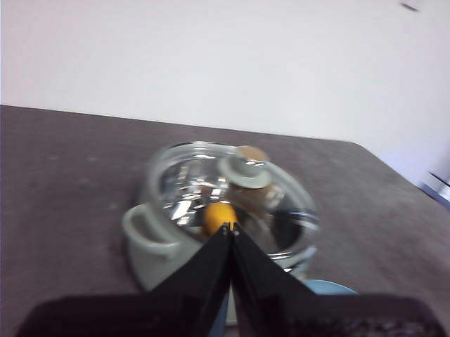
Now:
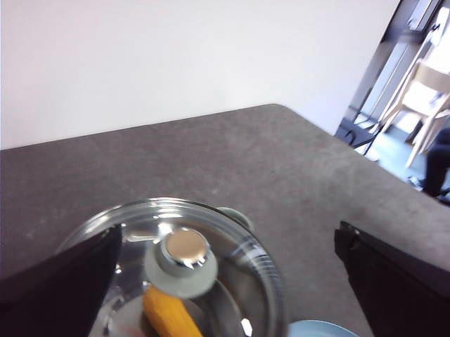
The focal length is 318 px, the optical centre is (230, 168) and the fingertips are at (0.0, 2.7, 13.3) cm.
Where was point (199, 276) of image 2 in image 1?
[255, 178]
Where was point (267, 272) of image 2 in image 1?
[309, 220]
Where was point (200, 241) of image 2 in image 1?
[262, 155]
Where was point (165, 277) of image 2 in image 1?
[232, 172]
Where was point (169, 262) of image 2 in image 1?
[239, 160]
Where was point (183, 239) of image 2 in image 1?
[251, 151]
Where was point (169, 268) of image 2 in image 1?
[238, 165]
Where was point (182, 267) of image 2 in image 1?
[246, 164]
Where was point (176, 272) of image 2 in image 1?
[241, 167]
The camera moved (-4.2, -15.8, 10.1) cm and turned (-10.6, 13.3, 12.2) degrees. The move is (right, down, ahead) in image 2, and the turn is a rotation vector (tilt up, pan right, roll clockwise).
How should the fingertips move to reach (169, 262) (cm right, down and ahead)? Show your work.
In image 1: (239, 160)
Lens distortion: small
With the camera's turn undone = (239, 160) rotated by (10.6, -13.3, -12.2) degrees = (155, 106)
Shift in y = 106 - 262 = -156 px
Pixels from centre = 106 - 168 = -62 px
Depth = (focal length * move down - pixels from centre * move ahead) / shift = (318 * (-15.8) - (-62) * 10.1) / (-156) = (-5024.4 - (-626.2)) / (-156) = -4398.2 / (-156) = 28.2 cm
Right of the camera = (x - centre x) * depth / focal length = (169 - 230) * 28.2 / 318 = -5.4 cm
Down from the camera = (y - centre y) * depth / focal length = (262 - 168) * 28.2 / 318 = 8.3 cm
From the fingertips = (right, down, depth) - fingertips = (-5.4, 8.3, 28.2) - (0.0, 2.7, 13.3) = (-5.4, 5.6, 14.9) cm
Between the fingers? no
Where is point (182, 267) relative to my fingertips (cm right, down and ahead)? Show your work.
In image 1: (246, 164)
Lens distortion: small
With the camera's turn undone = (246, 164) rotated by (10.6, -13.3, -12.2) degrees = (164, 109)
Shift in y = 109 - 267 = -158 px
Pixels from centre = 109 - 168 = -59 px
Depth = (focal length * move down - pixels from centre * move ahead) / shift = (318 * (-15.8) - (-59) * 10.1) / (-158) = (-5024.4 - (-595.9)) / (-158) = -4428.5 / (-158) = 28.0 cm
Right of the camera = (x - centre x) * depth / focal length = (182 - 230) * 28.0 / 318 = -4.2 cm
Down from the camera = (y - centre y) * depth / focal length = (267 - 168) * 28.0 / 318 = 8.7 cm
From the fingertips = (right, down, depth) - fingertips = (-4.2, 8.7, 28.0) - (0.0, 2.7, 13.3) = (-4.2, 6.0, 14.7) cm
Between the fingers? no
